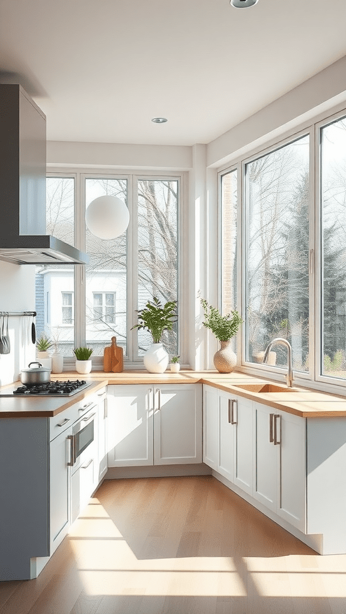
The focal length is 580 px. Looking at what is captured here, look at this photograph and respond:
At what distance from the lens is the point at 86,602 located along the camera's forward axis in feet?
8.70

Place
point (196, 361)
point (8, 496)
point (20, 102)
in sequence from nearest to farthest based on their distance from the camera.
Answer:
point (8, 496)
point (20, 102)
point (196, 361)

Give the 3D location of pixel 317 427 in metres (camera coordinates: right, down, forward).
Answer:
(0.77, 0.65, 3.09)

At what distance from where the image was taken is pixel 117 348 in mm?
5102

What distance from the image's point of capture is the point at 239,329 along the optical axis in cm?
496

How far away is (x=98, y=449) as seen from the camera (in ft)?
13.7

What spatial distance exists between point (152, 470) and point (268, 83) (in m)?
3.11

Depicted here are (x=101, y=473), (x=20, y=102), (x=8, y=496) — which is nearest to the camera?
(x=8, y=496)

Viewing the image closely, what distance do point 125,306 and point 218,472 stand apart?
5.75 feet

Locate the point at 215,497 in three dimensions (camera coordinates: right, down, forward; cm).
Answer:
(31, 139, 420)

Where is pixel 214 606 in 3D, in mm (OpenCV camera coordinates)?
(186, 1354, 2602)

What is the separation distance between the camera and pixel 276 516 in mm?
3650

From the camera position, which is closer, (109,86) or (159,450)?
(109,86)

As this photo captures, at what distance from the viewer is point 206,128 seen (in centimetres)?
476

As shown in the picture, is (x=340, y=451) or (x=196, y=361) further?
(x=196, y=361)

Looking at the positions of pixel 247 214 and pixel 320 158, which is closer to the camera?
pixel 320 158

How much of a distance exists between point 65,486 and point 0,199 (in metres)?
1.75

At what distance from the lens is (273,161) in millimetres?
4492

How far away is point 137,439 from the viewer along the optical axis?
15.1 feet

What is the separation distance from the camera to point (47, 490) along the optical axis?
295cm

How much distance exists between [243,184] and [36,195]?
1.84 metres

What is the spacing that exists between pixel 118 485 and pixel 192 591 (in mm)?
1873

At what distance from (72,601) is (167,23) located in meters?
2.87
